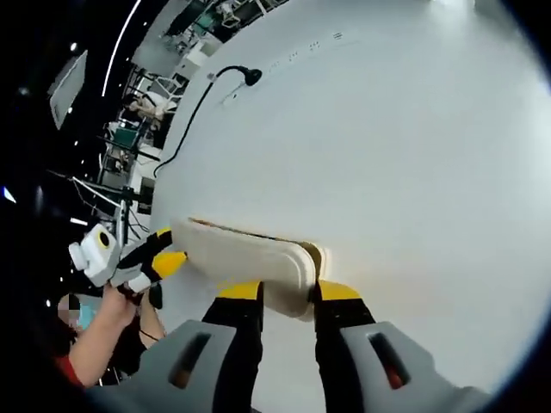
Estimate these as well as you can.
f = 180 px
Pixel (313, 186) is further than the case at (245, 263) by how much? 1.6 inches
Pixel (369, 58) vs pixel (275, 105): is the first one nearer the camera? Yes
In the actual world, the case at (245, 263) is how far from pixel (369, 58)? 10.4 inches
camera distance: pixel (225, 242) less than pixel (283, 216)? Yes
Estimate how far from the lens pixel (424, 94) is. 4.6 inches
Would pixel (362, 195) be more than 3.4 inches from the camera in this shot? Yes
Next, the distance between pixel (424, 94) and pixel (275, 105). 7.6 inches
